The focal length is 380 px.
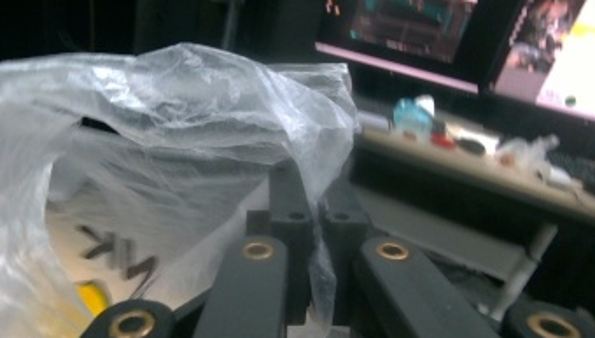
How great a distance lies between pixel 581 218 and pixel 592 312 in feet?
3.574

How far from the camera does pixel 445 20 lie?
1300 millimetres

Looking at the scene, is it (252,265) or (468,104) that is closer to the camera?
(252,265)

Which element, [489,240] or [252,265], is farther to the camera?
[489,240]

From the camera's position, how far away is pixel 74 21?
1231 millimetres

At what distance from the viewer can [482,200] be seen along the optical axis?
97.6cm

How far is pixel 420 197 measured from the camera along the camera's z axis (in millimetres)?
1560

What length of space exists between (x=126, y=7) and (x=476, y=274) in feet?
5.993

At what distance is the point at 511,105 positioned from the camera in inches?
52.01

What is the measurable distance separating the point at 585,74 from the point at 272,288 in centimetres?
145.2

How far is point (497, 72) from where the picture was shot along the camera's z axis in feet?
4.245

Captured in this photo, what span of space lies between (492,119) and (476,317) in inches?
57.81

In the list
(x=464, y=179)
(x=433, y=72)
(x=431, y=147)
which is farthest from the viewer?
(x=433, y=72)

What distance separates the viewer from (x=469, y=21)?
127.9 cm

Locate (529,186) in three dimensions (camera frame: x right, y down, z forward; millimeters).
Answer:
(579, 45, 988)

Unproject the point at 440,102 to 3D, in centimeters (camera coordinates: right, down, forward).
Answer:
(51.1, -23.9, 141.3)

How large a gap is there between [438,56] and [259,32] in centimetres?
90.1

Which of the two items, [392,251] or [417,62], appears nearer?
[392,251]

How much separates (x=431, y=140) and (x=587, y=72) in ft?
1.679

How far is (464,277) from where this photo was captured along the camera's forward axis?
1.795 m

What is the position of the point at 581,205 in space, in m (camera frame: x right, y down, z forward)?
(0.680, 0.089, 0.951)

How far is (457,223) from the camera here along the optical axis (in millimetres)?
1538

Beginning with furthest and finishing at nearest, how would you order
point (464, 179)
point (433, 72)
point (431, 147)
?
point (433, 72)
point (431, 147)
point (464, 179)
